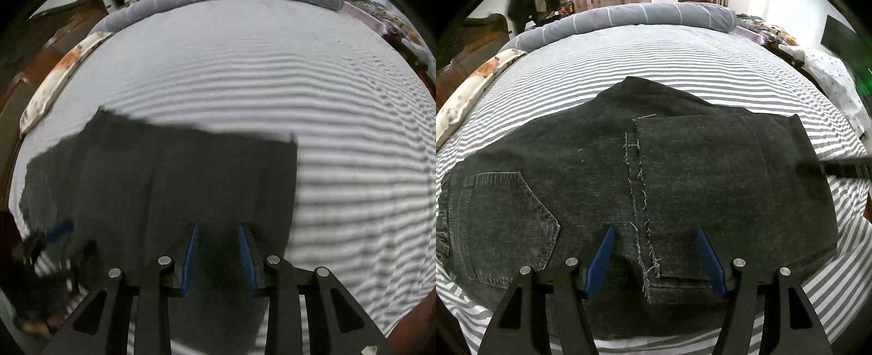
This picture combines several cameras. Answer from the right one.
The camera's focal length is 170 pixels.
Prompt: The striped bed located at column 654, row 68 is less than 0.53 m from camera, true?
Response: yes

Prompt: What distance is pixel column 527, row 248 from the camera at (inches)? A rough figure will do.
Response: about 4 in

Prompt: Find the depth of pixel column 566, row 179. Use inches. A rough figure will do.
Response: about 5 in

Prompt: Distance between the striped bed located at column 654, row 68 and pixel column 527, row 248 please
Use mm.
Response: about 305 mm

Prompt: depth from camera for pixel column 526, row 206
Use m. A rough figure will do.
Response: about 0.11 m

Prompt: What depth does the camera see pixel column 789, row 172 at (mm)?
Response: about 131 mm

